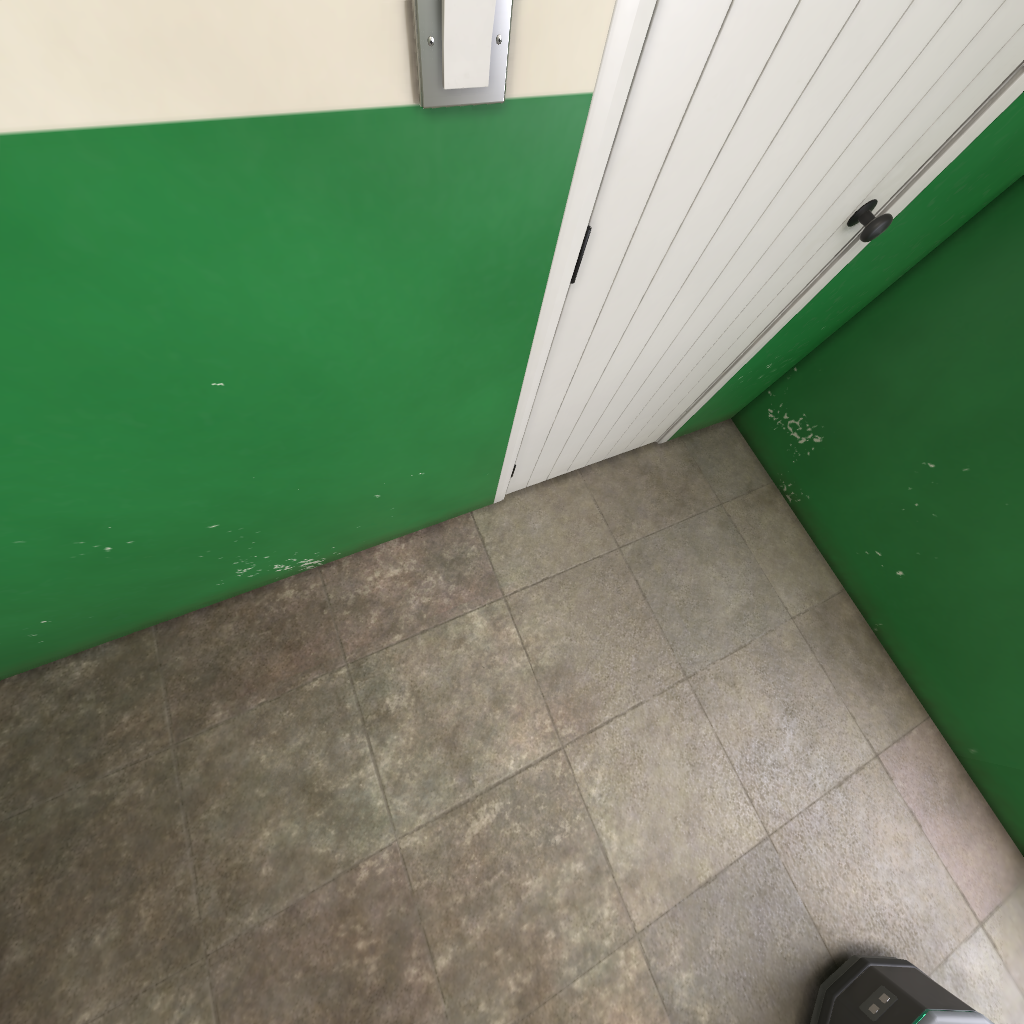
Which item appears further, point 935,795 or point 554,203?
point 935,795

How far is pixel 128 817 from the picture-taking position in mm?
1093

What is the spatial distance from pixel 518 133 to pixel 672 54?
0.635ft

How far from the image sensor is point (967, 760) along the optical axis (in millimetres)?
1442

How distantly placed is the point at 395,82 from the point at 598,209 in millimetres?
320

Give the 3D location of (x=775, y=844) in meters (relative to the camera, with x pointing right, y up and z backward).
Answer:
(0.907, -1.145, -1.289)

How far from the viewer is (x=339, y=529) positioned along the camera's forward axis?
1.167 meters

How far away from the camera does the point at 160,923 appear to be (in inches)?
40.55

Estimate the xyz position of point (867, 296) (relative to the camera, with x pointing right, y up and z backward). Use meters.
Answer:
(1.135, 0.688, -1.196)

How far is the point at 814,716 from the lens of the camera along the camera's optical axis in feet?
4.762

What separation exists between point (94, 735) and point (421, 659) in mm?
985

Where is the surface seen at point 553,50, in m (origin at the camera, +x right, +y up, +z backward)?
(0.040, 0.440, -0.357)

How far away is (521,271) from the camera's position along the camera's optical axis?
571 mm

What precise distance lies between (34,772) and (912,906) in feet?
9.313

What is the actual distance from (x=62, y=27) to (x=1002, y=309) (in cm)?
179.8

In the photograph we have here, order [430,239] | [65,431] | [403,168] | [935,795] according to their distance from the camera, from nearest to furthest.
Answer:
[403,168] < [430,239] < [65,431] < [935,795]

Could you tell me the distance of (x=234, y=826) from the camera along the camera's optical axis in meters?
1.118

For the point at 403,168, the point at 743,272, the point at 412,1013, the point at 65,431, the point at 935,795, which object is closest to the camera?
the point at 403,168

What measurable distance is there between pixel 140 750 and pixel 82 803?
172 mm

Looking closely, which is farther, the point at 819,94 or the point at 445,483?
the point at 445,483

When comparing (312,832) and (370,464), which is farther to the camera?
(312,832)

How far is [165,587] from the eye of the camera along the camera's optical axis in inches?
41.07

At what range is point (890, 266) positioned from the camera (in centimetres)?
106.8
